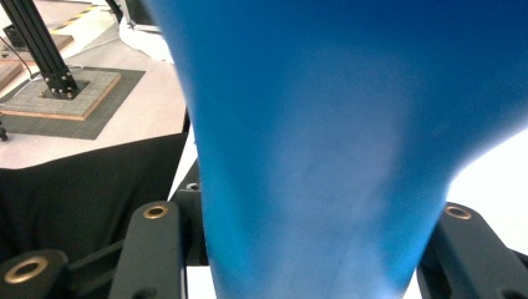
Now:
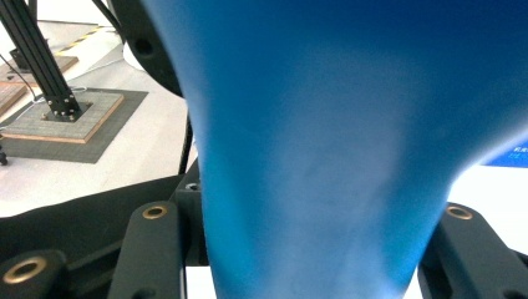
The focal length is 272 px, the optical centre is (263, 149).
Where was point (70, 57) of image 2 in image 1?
[65, 36]
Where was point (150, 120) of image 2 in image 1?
[147, 98]
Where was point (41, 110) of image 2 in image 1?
[38, 87]
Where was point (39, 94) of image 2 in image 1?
[35, 71]
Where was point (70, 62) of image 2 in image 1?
[65, 41]
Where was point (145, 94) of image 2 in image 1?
[142, 73]
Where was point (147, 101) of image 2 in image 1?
[144, 80]
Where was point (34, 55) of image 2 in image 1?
[31, 33]
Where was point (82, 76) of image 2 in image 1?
[78, 55]
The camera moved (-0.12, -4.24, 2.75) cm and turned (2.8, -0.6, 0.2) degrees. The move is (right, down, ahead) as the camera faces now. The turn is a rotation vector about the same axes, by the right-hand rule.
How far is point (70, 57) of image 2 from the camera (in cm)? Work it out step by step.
Match in image 1: (65, 36)
Lens distortion: small
Without the rotation = (65, 36) rotated by (-2.8, 0.6, -0.2) degrees = (73, 53)
Shift in y = 53 - 57 = -4 px, too small to triangulate
Estimated depth ≈ 190.4 cm
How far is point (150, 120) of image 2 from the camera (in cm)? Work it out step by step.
Match in image 1: (147, 98)
Lens distortion: small
Without the rotation = (147, 98) rotated by (-2.8, 0.6, -0.2) degrees = (151, 112)
Shift in y = 112 - 120 = -8 px, too small to triangulate
Estimated depth ≈ 138.1 cm
